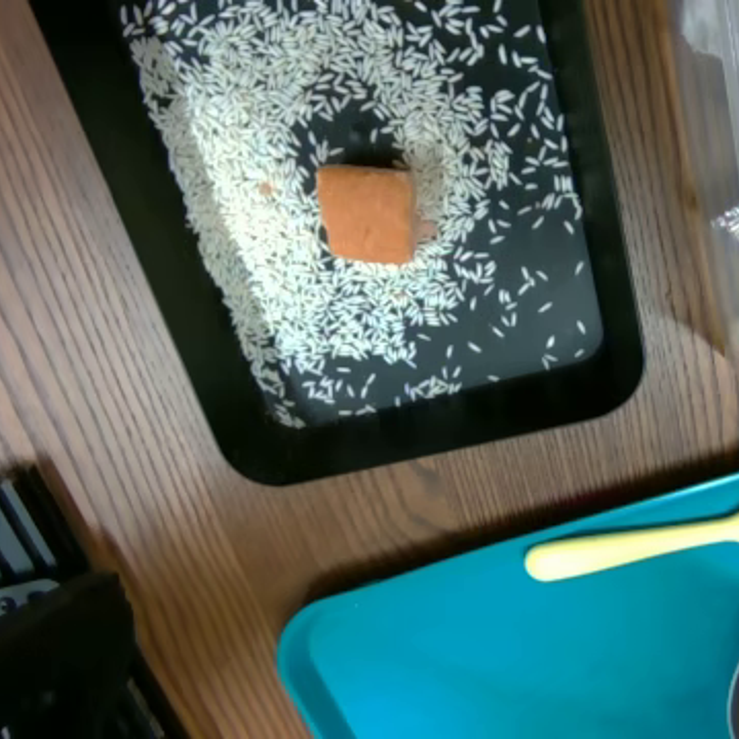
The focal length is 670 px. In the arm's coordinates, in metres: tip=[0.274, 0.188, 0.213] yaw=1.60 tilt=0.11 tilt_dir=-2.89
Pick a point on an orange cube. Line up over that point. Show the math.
Orange cube: pixel (366, 193)
Going straight down, the gripper lands at: (458, 282)
Error right in the picture ≈ -0.038 m
Error up in the picture ≈ 0.040 m
Picture right, in the arm's axes = (cos(yaw), sin(yaw)) = (cos(1.60), sin(1.60)) = (-0.029, 1.000)
Picture up, in the arm's axes = (-sin(yaw), cos(yaw)) = (-1.000, -0.029)
Move = error right · picture right + error up · picture up = -0.038 · (-0.029, 1.000) + 0.040 · (-1.000, -0.029) = (-0.039, -0.039) m
New position = tip + move = (0.274, 0.188) + (-0.039, -0.039) = (0.235, 0.149) m
Distance to move = √((-0.039)² + (-0.039)²) = 0.055 m
Lined up to begin with (within 0.02 m)? 0.055 ≥ 0.02, so no
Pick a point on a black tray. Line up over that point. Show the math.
Black tray: pixel (278, 454)
Going straight down, the gripper lands at: (458, 282)
Error right in the picture ≈ -0.084 m
Error up in the picture ≈ -0.081 m
Picture right, in the arm's axes = (cos(yaw), sin(yaw)) = (cos(1.60), sin(1.60)) = (-0.029, 1.000)
Picture up, in the arm's axes = (-sin(yaw), cos(yaw)) = (-1.000, -0.029)
Move = error right · picture right + error up · picture up = -0.084 · (-0.029, 1.000) + (-0.081) · (-1.000, -0.029) = (0.083, -0.082) m
New position = tip + move = (0.274, 0.188) + (0.083, -0.082) = (0.357, 0.106) m
Distance to move = √(0.083² + (-0.082)²) = 0.117 m
Lined up to begin with (within 0.02 m)? 0.117 ≥ 0.02, so no
